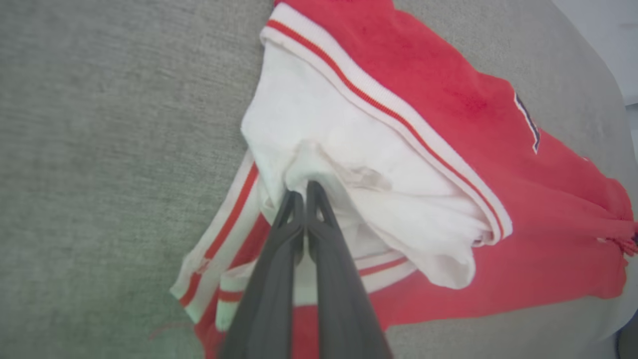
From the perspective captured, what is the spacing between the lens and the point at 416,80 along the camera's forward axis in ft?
0.461

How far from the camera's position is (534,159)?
0.186 metres

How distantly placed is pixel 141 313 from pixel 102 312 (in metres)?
0.012

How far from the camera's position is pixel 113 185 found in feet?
0.285

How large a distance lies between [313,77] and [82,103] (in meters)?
0.089

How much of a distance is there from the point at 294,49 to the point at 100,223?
0.103 m

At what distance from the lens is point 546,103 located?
21.0cm

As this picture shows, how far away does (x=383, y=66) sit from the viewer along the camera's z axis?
0.131 meters

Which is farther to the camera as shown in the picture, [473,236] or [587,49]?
[587,49]

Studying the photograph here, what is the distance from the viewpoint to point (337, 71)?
0.383ft

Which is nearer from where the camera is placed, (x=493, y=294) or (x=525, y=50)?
(x=493, y=294)

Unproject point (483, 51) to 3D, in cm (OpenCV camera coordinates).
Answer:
(12.4, -9.0, 18.0)

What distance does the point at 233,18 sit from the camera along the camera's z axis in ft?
0.351

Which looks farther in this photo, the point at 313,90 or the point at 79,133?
the point at 313,90

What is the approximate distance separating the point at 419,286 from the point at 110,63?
0.185m

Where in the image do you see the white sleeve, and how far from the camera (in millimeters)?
(348, 165), 118 millimeters

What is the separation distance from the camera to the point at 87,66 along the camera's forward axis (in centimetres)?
8.5

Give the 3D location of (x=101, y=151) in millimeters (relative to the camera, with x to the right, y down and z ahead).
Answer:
(-78, -7, 86)
